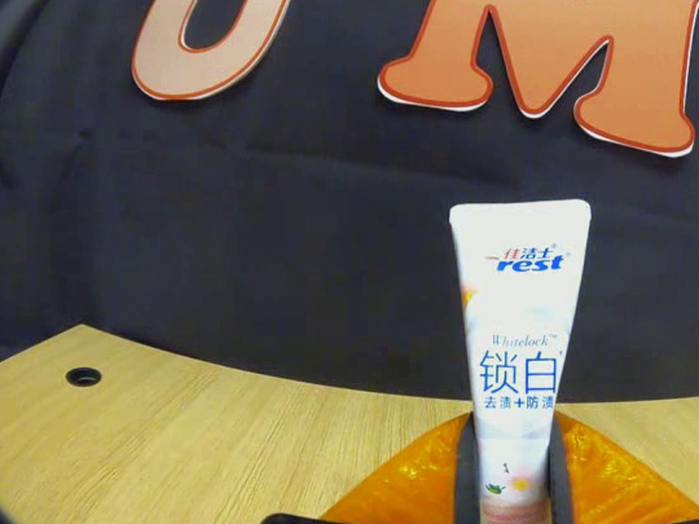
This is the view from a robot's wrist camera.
1. Would you say the spot at (660, 65) lies more than 26 centimeters from where the camera is?
yes
2. How far does the camera sit from the spot at (554, 164)?
42.2 centimeters
3. Which is nearest the camera out of the spot at (194, 388) and the spot at (643, 259)?
the spot at (643, 259)
4. Depth to the spot at (410, 400), please.
55.3 centimeters
5. In terms of depth, which comes first from the camera: the spot at (233, 86) or the spot at (514, 329)?
the spot at (514, 329)
